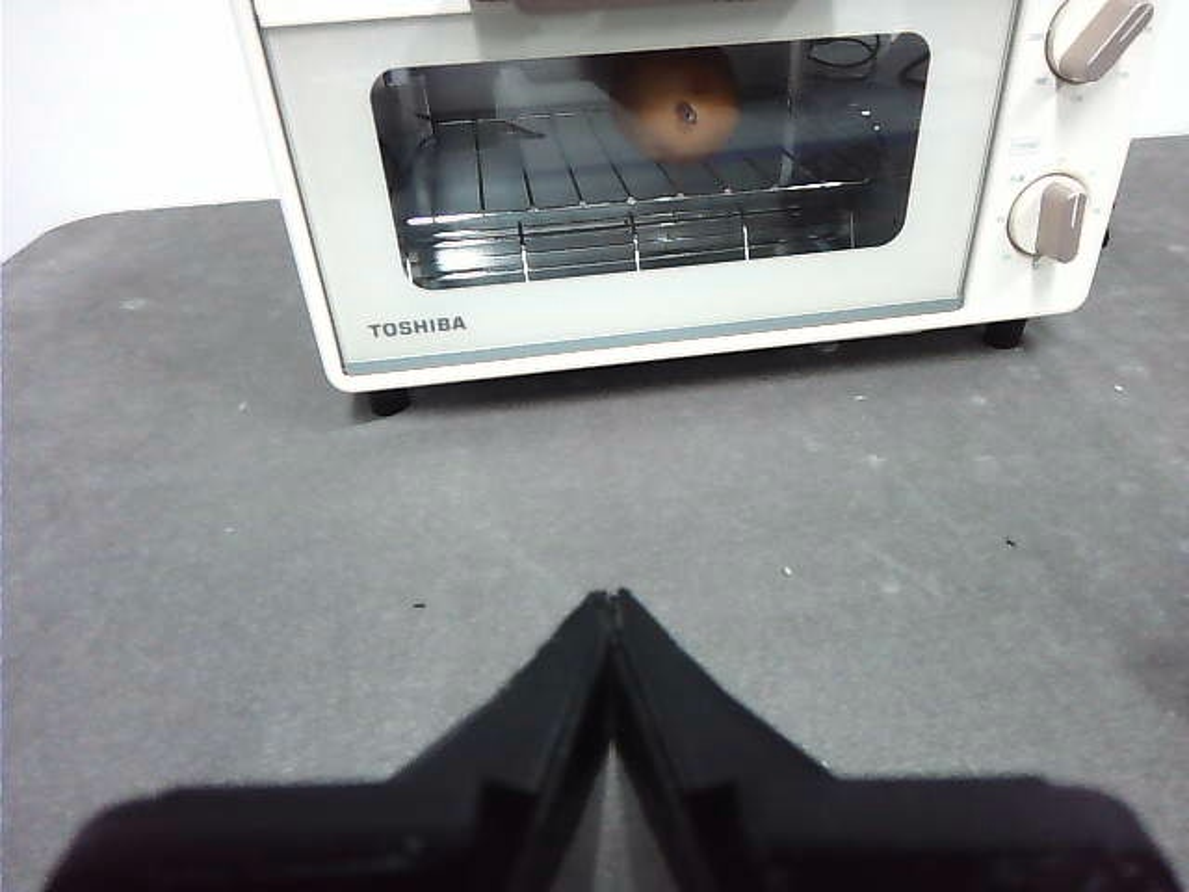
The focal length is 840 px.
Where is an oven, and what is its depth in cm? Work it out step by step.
Pixel: (918, 199)
Edge pixels: (283, 196), (1113, 196)
Size in the image = 1113 - 283 = 830 px
True size ~ 35.1 cm
Distance = focal length * true size / size in the image = 840 * 35.1 / 830 = 35.5 cm
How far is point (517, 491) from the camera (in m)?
0.35
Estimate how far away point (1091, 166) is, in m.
0.36
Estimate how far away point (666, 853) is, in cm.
8.3
